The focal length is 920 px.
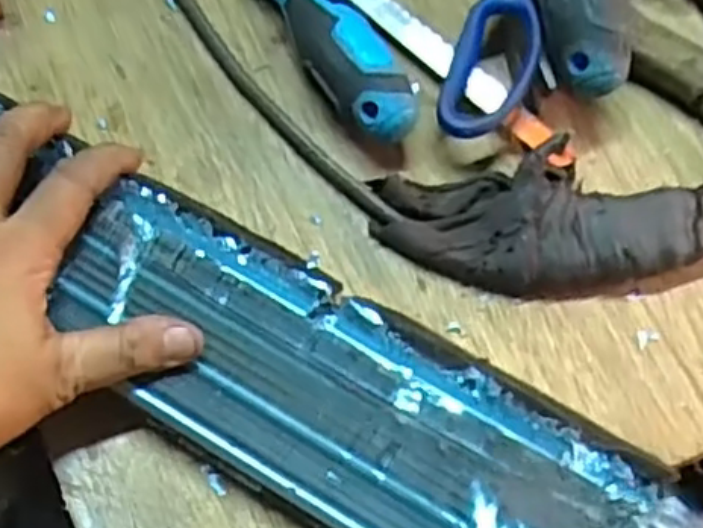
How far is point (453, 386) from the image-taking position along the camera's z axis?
35.6 cm

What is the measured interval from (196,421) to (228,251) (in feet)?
0.230

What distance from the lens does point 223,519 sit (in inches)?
13.33

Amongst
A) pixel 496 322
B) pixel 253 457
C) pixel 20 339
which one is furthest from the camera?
pixel 496 322

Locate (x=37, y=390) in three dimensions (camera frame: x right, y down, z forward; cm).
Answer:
(-10.9, 4.3, 30.1)

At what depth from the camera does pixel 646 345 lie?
40.4 centimetres

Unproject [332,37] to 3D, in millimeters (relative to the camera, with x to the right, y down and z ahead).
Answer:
(-11, -93, 400)

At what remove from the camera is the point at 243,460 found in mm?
328

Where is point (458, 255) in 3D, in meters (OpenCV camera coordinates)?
(0.040, -0.002, 0.392)

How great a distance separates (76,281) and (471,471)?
6.37 inches

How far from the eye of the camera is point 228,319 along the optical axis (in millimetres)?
346

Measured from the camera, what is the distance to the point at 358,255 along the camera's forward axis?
39.7 cm

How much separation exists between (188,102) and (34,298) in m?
0.138

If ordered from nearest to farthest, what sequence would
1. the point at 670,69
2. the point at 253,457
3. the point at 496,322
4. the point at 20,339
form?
1. the point at 20,339
2. the point at 253,457
3. the point at 496,322
4. the point at 670,69

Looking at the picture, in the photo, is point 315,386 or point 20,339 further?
point 315,386

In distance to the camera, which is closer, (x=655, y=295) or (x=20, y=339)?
(x=20, y=339)

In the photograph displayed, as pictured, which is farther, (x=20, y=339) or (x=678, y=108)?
(x=678, y=108)

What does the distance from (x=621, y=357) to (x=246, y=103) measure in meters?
0.190

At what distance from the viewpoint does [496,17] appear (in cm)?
44.6

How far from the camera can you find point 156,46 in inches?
16.70

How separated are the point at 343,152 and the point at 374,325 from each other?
0.091 m

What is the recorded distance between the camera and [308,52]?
0.413 m

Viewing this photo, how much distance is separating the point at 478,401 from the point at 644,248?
0.321 feet
